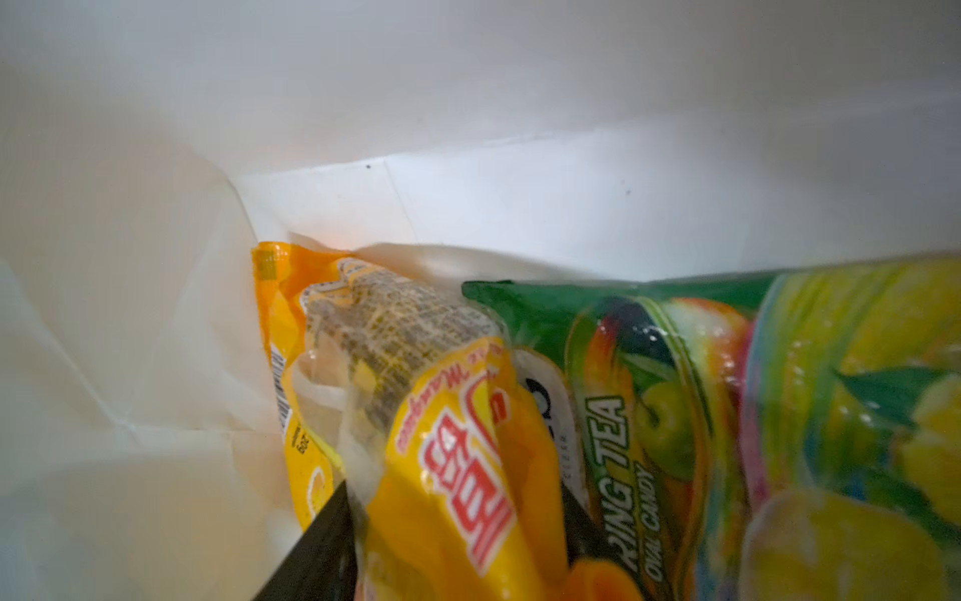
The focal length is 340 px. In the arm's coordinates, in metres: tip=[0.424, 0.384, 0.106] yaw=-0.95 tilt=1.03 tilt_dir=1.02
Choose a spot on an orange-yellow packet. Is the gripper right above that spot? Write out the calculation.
Orange-yellow packet: at (452, 442)
Where the gripper would land: (466, 494)
Error right in the picture ≈ 0.017 m (measured parallel to the ground, though from here the point appears left of the landing spot)
Error up in the picture ≈ 0.010 m
Picture right, in the arm's axes = (cos(yaw), sin(yaw)) = (cos(-0.95), sin(-0.95)) = (0.582, -0.813)
Picture up, in the arm's axes = (-sin(yaw), cos(yaw)) = (0.813, 0.582)
Move = error right × picture right + error up × picture up = 0.017 × (0.582, -0.813) + 0.010 × (0.813, 0.582) = (0.018, -0.008) m
Target = tip + move = (0.424, 0.384) + (0.018, -0.008) = (0.442, 0.376) m
Distance to move = √(0.018² + (-0.008)²) = 0.01970 m
Lined up (within 0.02 m)? 0.01970 < 0.02, so yes
